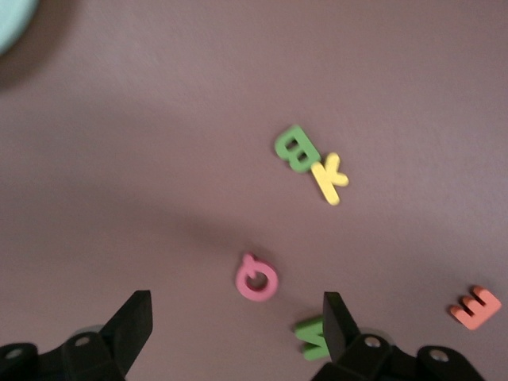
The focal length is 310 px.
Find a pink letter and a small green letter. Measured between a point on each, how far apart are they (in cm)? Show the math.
Pink letter: at (251, 266), depth ≈ 24.0 cm
Small green letter: at (295, 148), depth ≈ 22.3 cm
Gap in the image plane ≈ 9.5 cm
Depth gap = 24.0 - 22.3 = 1.7 cm
Straight-line distance = √(gap in the image plane² + depth gap²) = √(9.5² + 1.7²) = 9.7 cm
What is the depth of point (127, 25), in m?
0.225
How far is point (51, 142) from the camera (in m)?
0.242
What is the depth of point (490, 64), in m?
0.214
